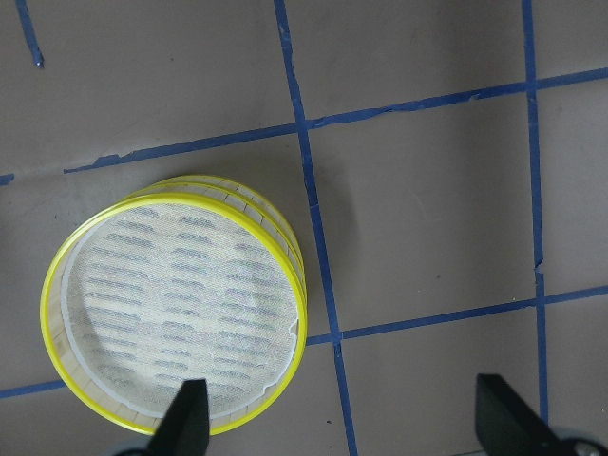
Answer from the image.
The depth of the point at (x=533, y=261) is 49.2 centimetres.
By my estimate, the point at (x=373, y=234) is 48.0 centimetres from the camera.
Along the camera's viewing axis, the point at (x=387, y=89) is 44.3 centimetres out.
